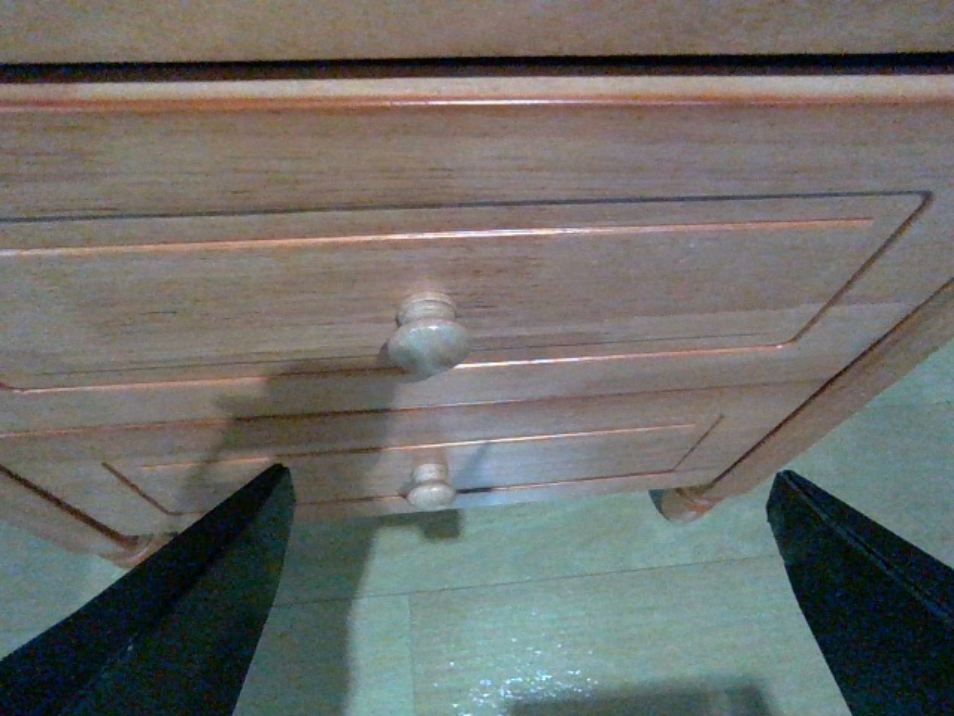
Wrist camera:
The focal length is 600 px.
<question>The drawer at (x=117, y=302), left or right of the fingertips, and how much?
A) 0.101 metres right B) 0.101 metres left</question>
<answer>B</answer>
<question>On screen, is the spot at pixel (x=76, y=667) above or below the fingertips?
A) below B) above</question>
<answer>A</answer>
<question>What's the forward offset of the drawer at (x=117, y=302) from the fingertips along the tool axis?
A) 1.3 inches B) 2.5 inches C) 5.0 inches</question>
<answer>B</answer>
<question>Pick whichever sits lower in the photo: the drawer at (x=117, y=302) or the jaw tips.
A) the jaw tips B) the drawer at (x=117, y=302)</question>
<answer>A</answer>
